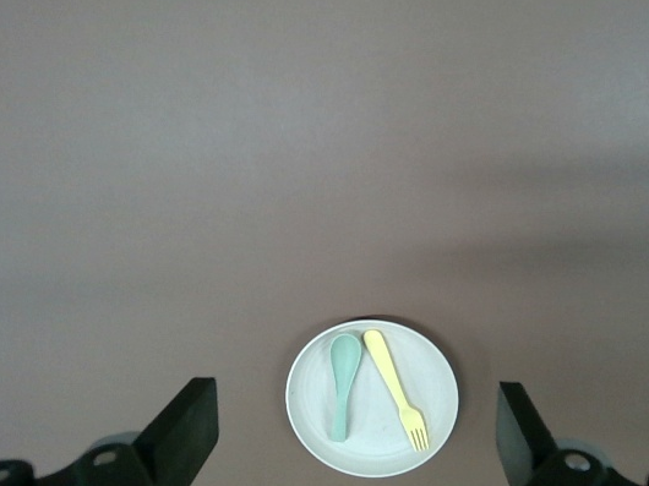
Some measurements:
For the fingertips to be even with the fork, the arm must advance 15.0 inches.
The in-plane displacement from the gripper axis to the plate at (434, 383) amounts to 2.5 inches to the right and 6.1 inches down.
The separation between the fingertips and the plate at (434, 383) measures 16.6 inches.
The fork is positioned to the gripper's right.
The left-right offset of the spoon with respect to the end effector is 1.7 inches to the left.
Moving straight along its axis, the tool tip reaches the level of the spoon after 14.9 inches.
